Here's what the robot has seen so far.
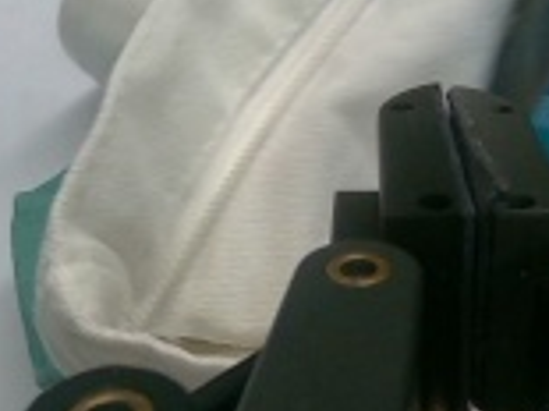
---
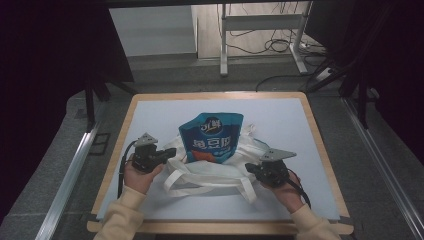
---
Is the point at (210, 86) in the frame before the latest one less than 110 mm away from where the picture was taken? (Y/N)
N
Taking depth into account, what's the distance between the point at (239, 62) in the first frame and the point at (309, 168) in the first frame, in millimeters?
25
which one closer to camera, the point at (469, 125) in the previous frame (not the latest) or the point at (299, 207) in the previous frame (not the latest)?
point at (469, 125) in the previous frame (not the latest)
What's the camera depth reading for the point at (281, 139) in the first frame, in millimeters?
138
